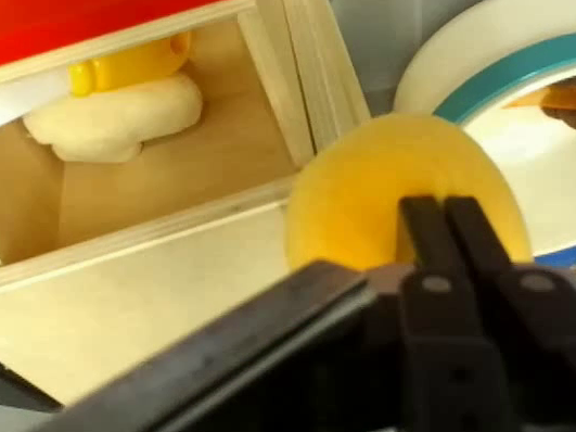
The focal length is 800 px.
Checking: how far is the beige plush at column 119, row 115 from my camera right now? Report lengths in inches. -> 11.4
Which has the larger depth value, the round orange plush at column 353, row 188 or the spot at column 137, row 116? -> spot at column 137, row 116
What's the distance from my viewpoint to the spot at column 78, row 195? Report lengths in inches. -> 12.6
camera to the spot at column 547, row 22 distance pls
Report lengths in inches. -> 12.4
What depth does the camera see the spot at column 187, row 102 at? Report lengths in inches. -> 11.8
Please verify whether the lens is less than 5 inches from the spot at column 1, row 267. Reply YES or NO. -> NO
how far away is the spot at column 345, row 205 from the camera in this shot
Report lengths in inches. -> 6.9
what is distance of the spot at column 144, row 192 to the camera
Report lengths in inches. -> 12.2
